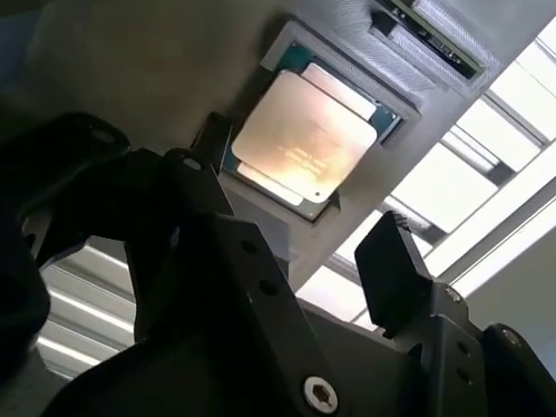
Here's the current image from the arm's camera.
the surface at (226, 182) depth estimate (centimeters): 16.9
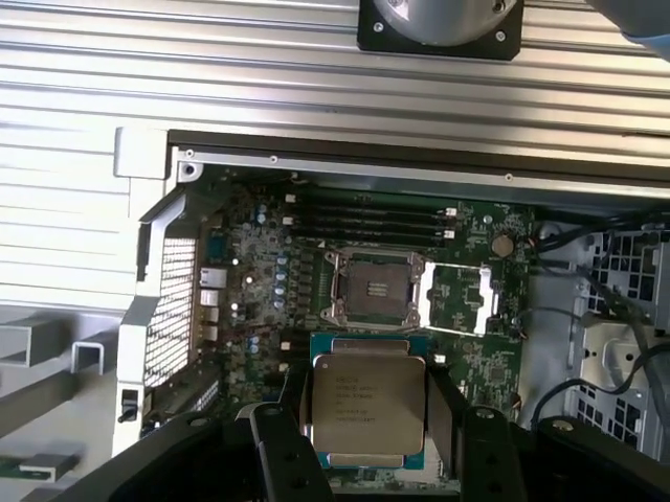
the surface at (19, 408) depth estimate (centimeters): 35.2
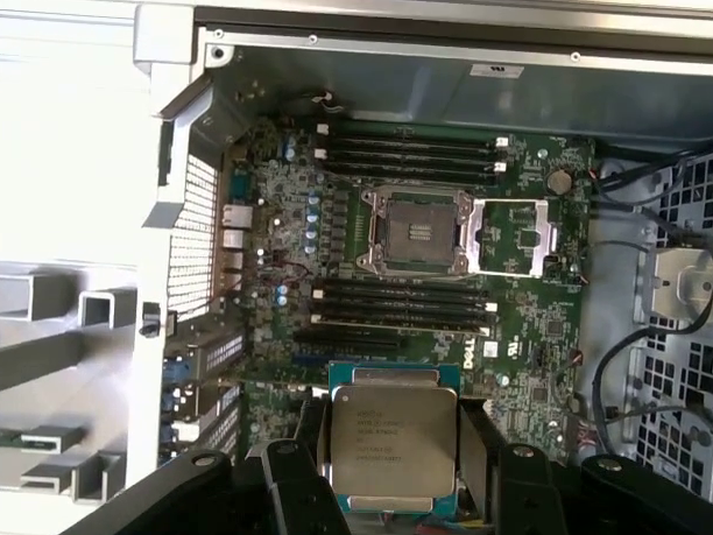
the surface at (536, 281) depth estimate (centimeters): 39.3
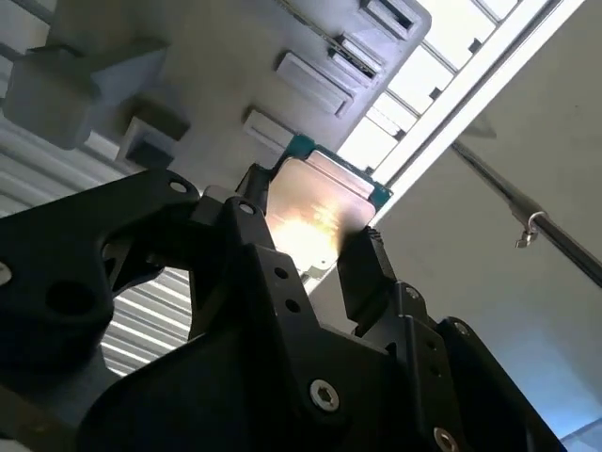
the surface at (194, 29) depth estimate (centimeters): 25.5
